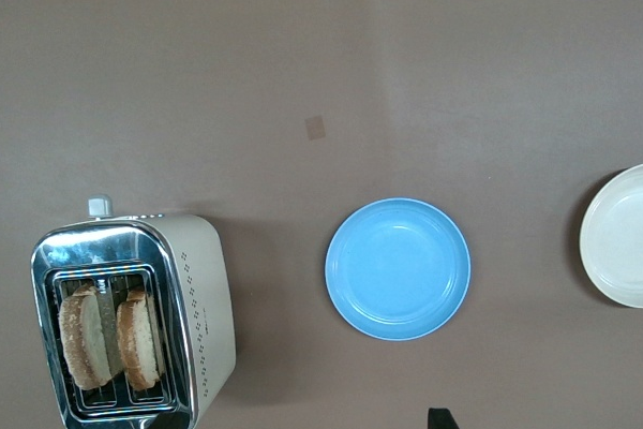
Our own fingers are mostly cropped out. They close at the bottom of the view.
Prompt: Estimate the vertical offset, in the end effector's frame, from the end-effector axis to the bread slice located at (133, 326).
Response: The up/down move of the end effector in its own frame that lines it up with the bread slice located at (133, 326) is 0.020 metres down.

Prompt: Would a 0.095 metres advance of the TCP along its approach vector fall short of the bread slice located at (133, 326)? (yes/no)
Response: Yes.

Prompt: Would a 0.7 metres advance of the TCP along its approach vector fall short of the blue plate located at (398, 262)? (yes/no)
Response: No.

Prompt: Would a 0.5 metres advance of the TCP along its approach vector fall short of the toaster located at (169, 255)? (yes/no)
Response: No.

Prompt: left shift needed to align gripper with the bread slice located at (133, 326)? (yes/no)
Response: Yes.

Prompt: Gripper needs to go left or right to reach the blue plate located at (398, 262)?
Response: To center on the blue plate located at (398, 262), the arm must translate right.

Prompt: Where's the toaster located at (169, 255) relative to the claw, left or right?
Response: To bring the tool in line with the toaster located at (169, 255), nudge it left.

